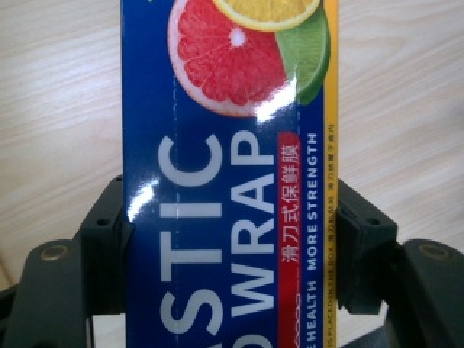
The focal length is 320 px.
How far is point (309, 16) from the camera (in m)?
0.078
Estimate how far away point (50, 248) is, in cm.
7.0
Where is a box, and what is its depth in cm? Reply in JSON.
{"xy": [231, 86], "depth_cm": 7.7}
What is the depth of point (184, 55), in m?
0.077
